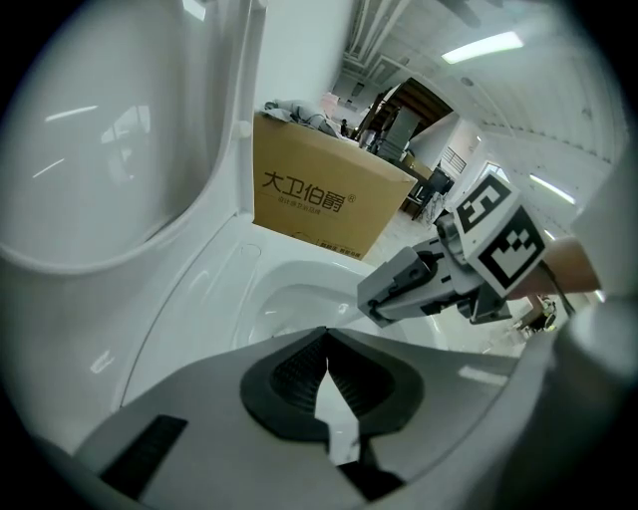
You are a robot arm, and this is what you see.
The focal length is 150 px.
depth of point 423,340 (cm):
28.9
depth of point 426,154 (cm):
285.1
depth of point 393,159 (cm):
273.2
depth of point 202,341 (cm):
12.1
